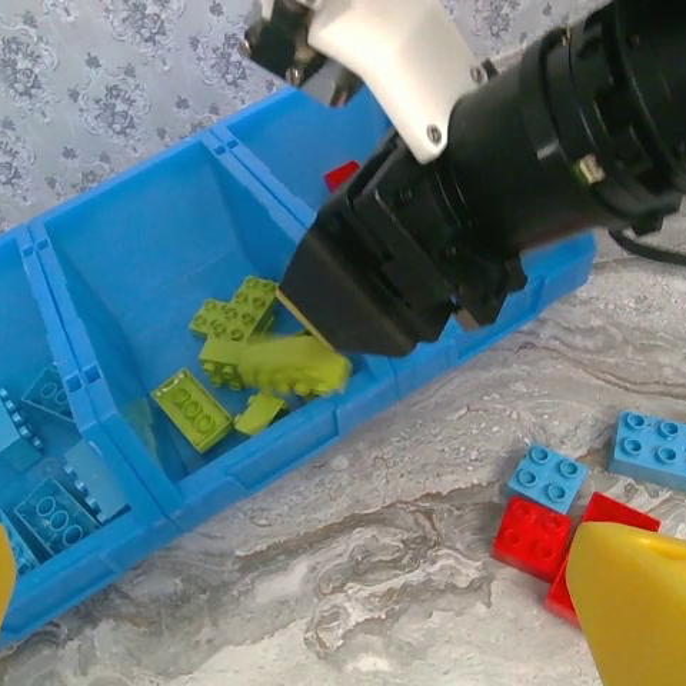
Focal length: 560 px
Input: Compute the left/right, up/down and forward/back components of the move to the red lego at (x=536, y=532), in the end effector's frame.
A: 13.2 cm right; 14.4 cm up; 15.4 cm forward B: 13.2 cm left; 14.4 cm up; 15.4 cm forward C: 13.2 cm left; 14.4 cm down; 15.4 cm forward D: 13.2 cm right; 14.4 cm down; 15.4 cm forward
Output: D
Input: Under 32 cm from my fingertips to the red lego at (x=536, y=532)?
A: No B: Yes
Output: B
